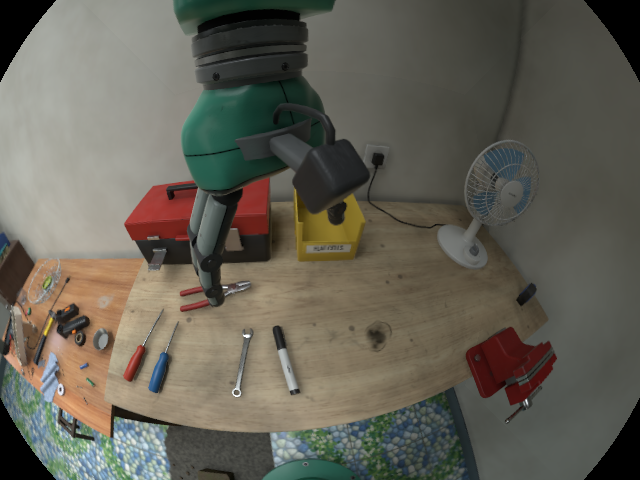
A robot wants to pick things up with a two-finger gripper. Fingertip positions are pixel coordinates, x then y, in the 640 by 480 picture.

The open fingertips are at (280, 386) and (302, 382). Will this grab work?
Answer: No

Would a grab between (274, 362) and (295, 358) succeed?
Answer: Yes

